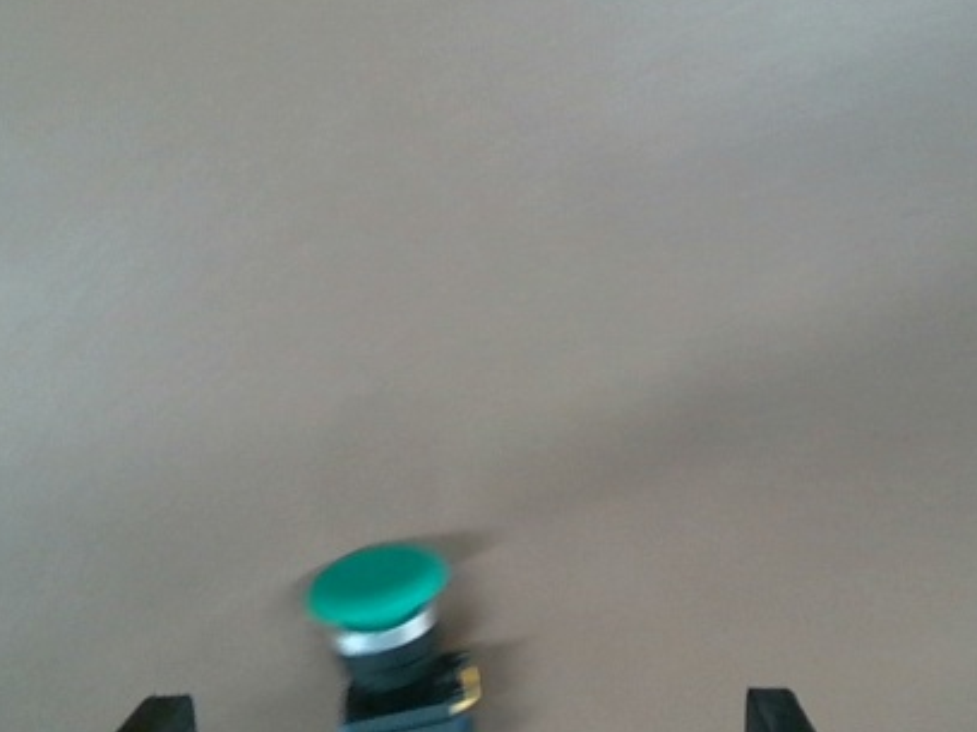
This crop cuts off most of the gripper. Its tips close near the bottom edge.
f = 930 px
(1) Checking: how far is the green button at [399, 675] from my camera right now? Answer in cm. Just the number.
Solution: 25.7
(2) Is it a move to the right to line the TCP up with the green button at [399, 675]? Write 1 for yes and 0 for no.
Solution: 0
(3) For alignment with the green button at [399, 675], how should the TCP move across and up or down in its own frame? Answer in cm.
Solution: 2.8 left, 3.3 down
